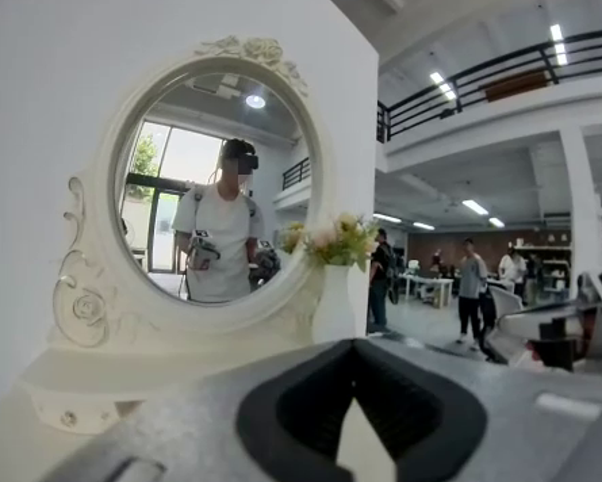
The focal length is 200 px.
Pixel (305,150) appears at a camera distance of 56.7 cm.
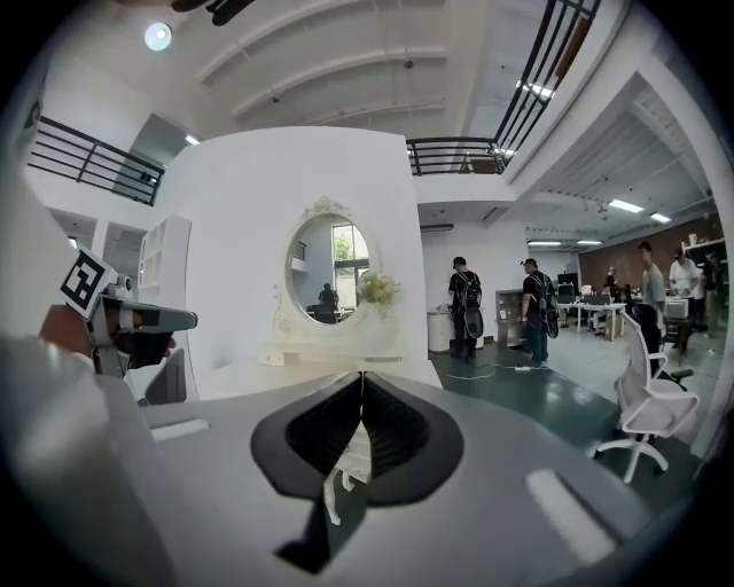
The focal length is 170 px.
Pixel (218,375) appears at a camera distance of 63.1 cm.
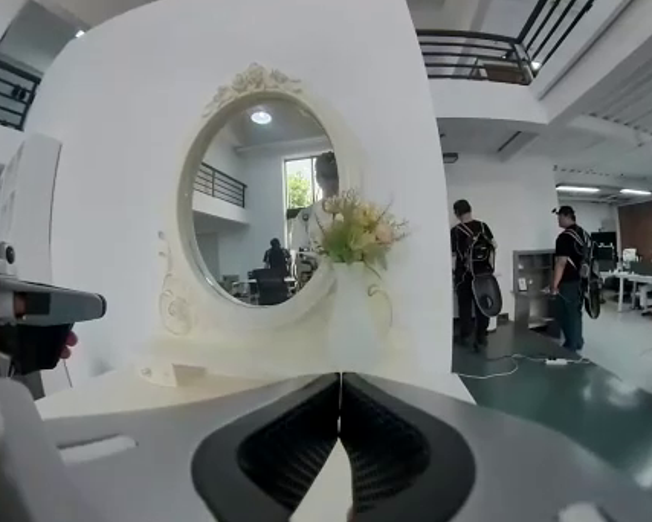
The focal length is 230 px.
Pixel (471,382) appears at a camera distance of 185.9 cm.
